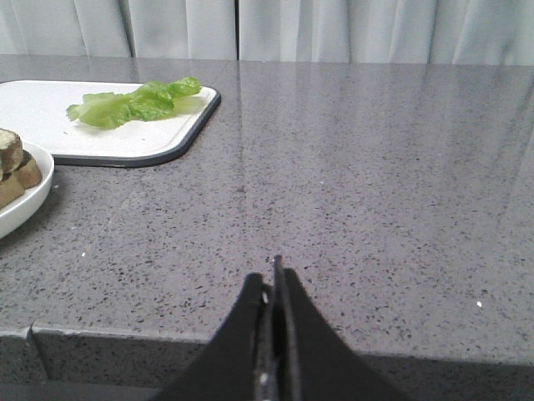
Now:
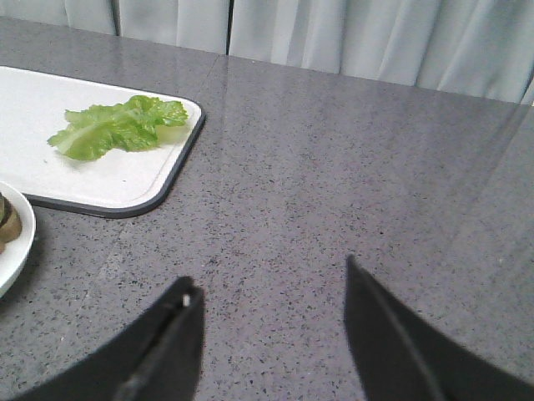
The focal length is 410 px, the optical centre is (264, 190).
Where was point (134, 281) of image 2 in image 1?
[158, 208]
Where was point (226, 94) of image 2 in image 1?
[240, 83]
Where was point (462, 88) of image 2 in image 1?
[478, 59]
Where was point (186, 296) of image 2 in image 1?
on the gripper
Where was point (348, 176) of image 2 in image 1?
[373, 124]
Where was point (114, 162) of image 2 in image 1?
[133, 129]
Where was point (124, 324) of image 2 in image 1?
[150, 240]
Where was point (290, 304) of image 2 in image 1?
[328, 215]
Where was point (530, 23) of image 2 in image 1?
out of view
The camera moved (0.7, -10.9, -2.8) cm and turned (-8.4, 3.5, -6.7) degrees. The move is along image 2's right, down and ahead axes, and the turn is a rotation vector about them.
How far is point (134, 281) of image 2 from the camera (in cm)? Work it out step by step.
Match in image 1: (158, 208)
Lens distortion: small
Without the rotation = (158, 208) rotated by (8.4, -3.5, 6.7) degrees = (132, 133)
Parallax in y = 133 - 281 = -148 px
Pixels from centre = 133 - 190 = -57 px
Depth = (focal length * move down - pixels from centre * move ahead) / parallax = (410 * (-10.9) - (-57) * (-2.8)) / (-148) = (-4469 - 159.6) / (-148) = -4628.6 / (-148) = 31.3 cm
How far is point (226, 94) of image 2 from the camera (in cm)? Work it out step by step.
Match in image 1: (240, 83)
Lens distortion: small
Without the rotation = (240, 83) rotated by (8.4, -3.5, 6.7) degrees = (230, 11)
Parallax in y = 11 - 94 = -83 px
Pixels from centre = 11 - 190 = -179 px
Depth = (focal length * move down - pixels from centre * move ahead) / parallax = (410 * (-10.9) - (-179) * (-2.8)) / (-83) = (-4469 - 501.2) / (-83) = -4970.2 / (-83) = 59.9 cm
